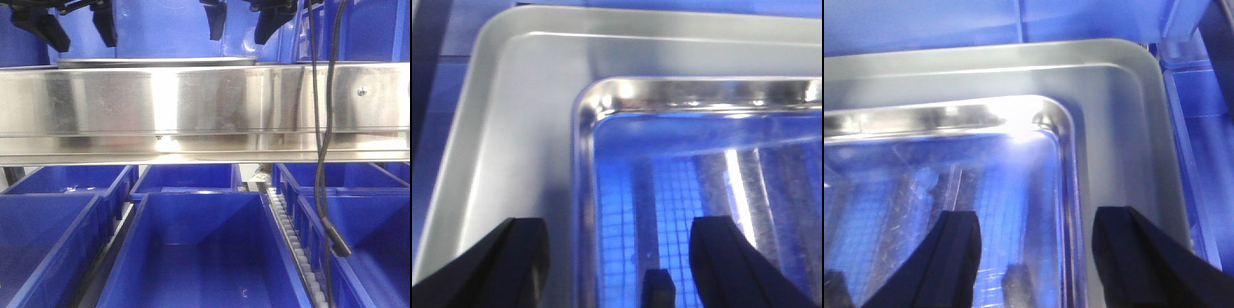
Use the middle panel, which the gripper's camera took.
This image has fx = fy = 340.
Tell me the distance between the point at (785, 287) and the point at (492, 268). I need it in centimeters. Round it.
It comes to 7 cm.
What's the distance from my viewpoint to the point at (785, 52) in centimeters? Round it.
The depth is 24 cm.
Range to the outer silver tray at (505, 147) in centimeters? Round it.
Estimated at 19 cm.
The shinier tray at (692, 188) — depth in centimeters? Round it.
20 cm.
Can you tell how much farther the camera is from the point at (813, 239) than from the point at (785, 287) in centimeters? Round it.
Close to 13 cm.
